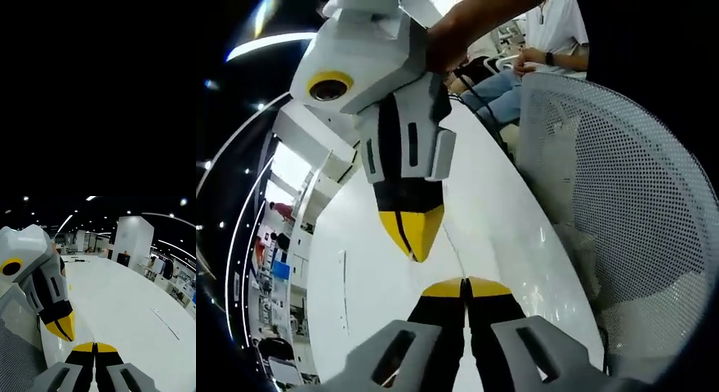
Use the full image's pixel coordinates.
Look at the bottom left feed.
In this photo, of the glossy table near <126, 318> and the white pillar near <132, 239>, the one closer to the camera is the glossy table.
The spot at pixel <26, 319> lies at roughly 22 cm from the camera.
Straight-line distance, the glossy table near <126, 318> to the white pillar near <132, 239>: 270 cm.
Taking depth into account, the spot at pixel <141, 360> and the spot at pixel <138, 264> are 283 cm apart.
